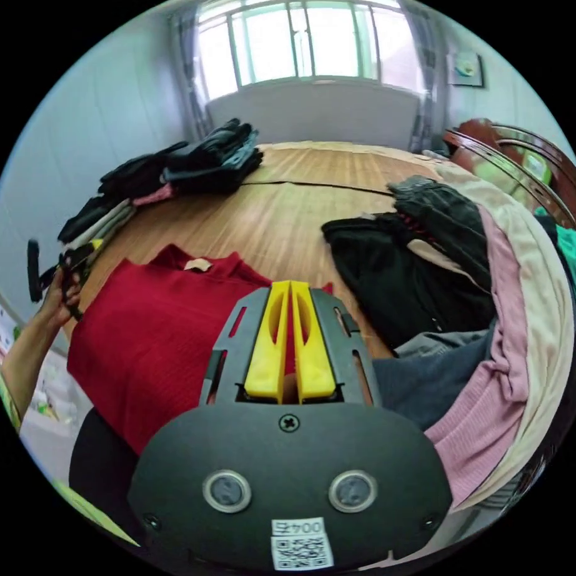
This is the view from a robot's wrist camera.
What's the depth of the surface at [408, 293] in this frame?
~25.4 centimeters.

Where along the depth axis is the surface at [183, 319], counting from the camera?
~25.1 centimeters.

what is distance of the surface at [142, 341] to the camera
~22.1 centimeters.

